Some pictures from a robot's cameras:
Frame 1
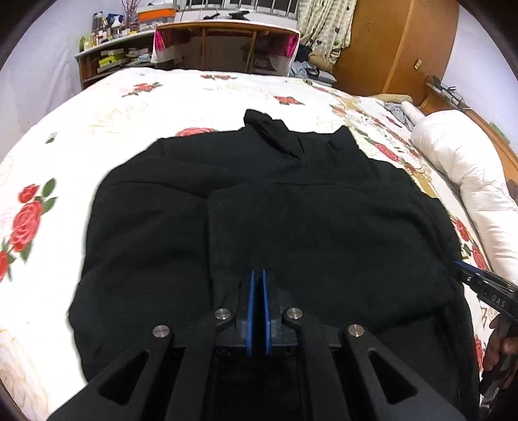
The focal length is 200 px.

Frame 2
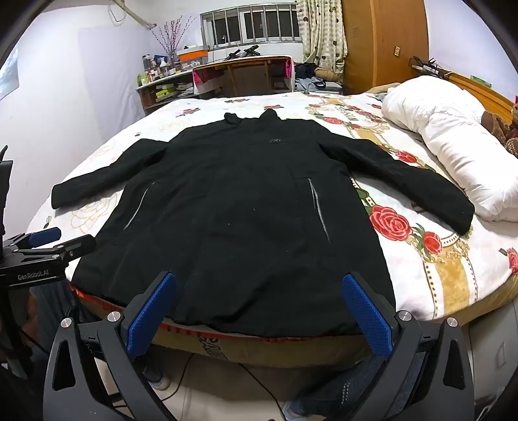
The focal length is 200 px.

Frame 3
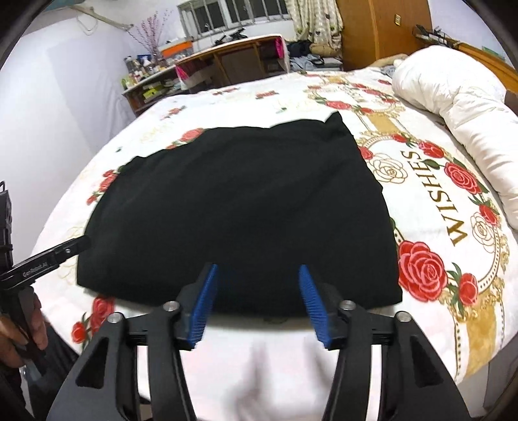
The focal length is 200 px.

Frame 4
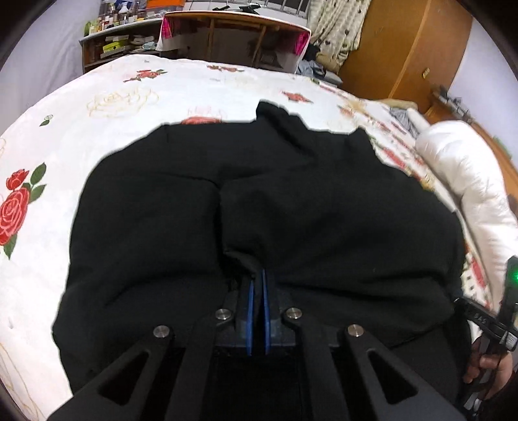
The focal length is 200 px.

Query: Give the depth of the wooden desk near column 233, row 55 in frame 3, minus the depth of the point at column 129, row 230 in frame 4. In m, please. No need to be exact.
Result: 1.34 m
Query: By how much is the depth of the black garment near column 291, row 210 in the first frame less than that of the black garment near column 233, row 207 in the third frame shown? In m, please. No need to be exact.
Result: 0.08 m
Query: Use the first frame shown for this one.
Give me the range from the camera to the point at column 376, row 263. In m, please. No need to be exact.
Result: about 0.13 m
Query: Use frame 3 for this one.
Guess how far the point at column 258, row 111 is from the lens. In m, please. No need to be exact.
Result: about 0.63 m
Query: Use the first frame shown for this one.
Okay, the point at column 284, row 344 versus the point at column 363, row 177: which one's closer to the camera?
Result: the point at column 284, row 344
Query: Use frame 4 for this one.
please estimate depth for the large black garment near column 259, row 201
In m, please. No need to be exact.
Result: about 0.15 m
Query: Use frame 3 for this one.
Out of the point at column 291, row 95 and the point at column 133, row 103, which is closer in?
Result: the point at column 291, row 95
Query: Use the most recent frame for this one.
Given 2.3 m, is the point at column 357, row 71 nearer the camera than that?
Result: yes
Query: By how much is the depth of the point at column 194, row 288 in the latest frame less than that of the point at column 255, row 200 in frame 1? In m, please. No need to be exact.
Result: 0.04 m
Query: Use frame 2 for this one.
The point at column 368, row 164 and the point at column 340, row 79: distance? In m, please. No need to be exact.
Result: about 1.91 m
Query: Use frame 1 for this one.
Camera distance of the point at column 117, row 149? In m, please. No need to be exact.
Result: about 0.27 m
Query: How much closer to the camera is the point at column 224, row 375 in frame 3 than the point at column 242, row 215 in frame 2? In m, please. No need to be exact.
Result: 0.13 m
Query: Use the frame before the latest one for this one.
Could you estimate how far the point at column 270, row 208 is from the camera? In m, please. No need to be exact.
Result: about 0.21 m
